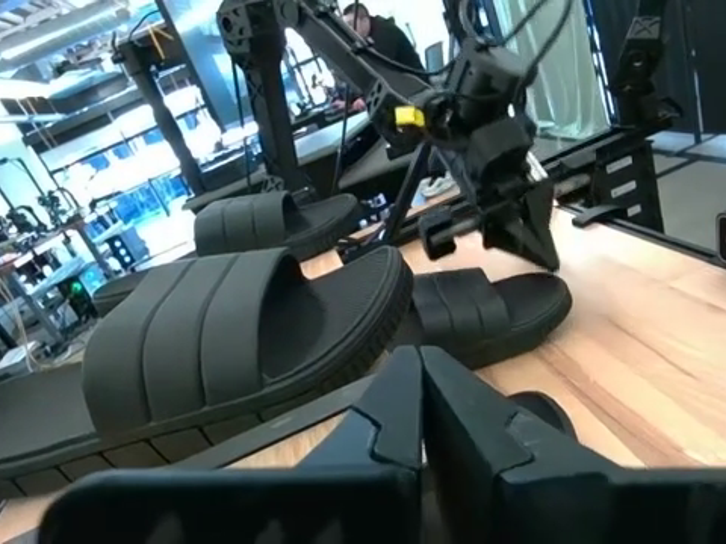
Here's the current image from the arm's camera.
From the lens, the spot at (289, 372) is about 0.190 metres away.
The distance between the camera and the spot at (487, 100) comes out to 0.457 metres.
The camera sees the spot at (439, 147) at a depth of 0.510 metres.
The real-world distance between the spot at (289, 372) and the spot at (722, 443) is approximately 0.250 metres.
The estimated depth of the spot at (321, 147) from the camera is 1.158 metres.
